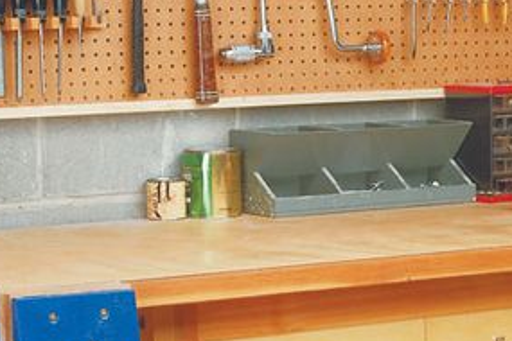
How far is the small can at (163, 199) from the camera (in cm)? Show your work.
Opposite edges: (143, 199), (189, 199)
Real size ~ 8.6 cm
Size in pixels = 189 - 143 = 46 px
Focal length ~ 1810 px
Depth = focal length * real size / size in pixels = 1810 * 8.6 / 46 = 338.4 cm
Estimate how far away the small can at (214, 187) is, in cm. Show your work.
Opposite edges: (210, 148), (210, 218)
Real size ~ 13.3 cm
Size in pixels = 218 - 148 = 70 px
Depth = focal length * real size / size in pixels = 1810 * 13.3 / 70 = 343.9 cm
